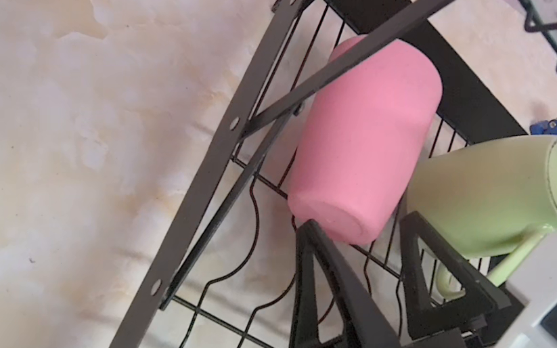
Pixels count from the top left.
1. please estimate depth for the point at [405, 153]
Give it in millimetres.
About 271 mm from the camera.
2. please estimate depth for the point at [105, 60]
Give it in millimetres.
About 288 mm from the camera.
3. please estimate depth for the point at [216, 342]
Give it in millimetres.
About 281 mm from the camera.
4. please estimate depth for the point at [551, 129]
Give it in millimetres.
About 518 mm from the camera.
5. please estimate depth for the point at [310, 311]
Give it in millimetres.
About 237 mm from the camera.
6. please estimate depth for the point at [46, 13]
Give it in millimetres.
About 276 mm from the camera.
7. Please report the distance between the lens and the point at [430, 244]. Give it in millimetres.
289 mm.
